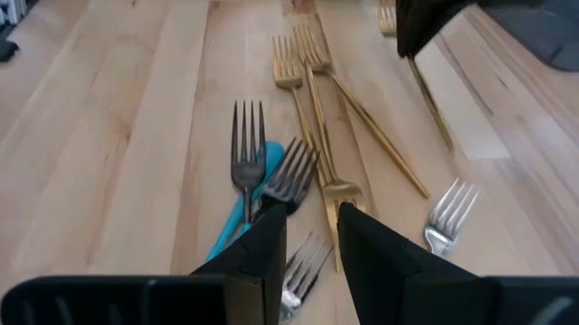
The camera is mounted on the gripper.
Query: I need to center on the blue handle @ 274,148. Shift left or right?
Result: left
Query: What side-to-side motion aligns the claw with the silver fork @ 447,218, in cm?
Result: right: 10.4 cm
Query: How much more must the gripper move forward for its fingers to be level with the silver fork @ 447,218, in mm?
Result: 87 mm
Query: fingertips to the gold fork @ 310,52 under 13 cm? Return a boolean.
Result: false
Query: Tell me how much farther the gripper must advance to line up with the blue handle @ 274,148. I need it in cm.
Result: 12.5 cm
